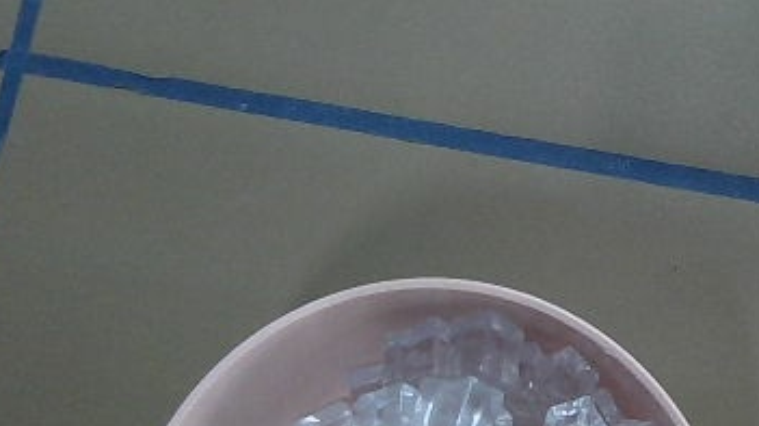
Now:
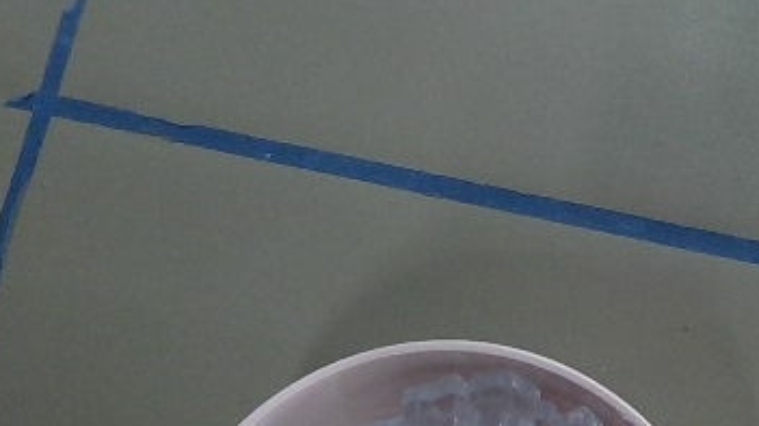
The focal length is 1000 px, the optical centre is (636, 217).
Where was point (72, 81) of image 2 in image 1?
[42, 37]
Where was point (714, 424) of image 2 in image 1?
[707, 365]
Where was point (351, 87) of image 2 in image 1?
[326, 33]
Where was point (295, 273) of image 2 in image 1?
[275, 225]
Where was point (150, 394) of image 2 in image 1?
[132, 352]
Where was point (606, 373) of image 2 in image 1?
[595, 316]
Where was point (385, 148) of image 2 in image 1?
[363, 93]
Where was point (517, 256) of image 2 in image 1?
[501, 200]
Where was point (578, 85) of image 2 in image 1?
[558, 22]
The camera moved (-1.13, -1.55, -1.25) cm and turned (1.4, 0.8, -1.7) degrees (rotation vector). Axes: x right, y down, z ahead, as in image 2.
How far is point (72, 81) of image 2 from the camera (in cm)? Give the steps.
Match in image 1: (42, 37)
Lens distortion: small
Corrected for the turn = (42, 37) rotated by (-1.4, -0.8, 1.7) degrees = (31, 43)
Disparity in x = 31 − 72 = -41 px
Pixels from centre = 31 − 636 = -605 px
Depth = (focal length × move right − pixels from centre × move ahead) ÷ disparity = (1000 × (-1.13) − (-605) × (-1.25)) ÷ (-41) = (-1130 − 756.25) ÷ (-41) = -1886.25 ÷ (-41) = 46.0 cm
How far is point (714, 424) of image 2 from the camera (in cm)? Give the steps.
Match in image 1: (707, 365)
Lens distortion: small
Corrected for the turn = (707, 365) rotated by (-1.4, -0.8, 1.7) degrees = (688, 392)
Disparity in y = 392 − 424 = -32 px
Pixels from centre = 392 − 217 = 175 px
Depth = (focal length × move down − pixels from centre × move ahead) ÷ disparity = (1000 × (-1.55) − 175 × (-1.25)) ÷ (-32) = (-1550 − (-218.75)) ÷ (-32) = -1331.25 ÷ (-32) = 41.6 cm
